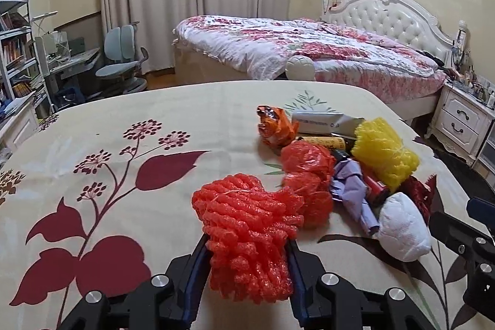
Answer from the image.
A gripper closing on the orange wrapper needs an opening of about 0.04 m.
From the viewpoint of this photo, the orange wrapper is 0.23 m away.
